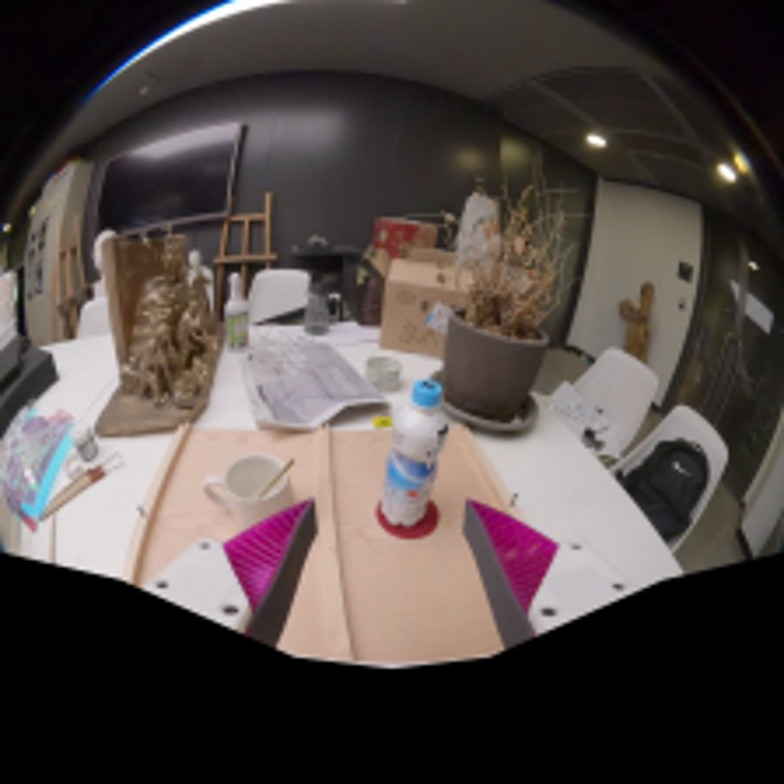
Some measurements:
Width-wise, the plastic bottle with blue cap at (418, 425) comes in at five centimetres.
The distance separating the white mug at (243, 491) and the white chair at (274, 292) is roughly one hundred fifty-five centimetres.
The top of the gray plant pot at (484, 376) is nineteen centimetres above the work surface.
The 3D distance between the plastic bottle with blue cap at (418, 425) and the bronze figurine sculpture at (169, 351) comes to fifty-three centimetres.
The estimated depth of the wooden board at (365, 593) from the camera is thirty centimetres.
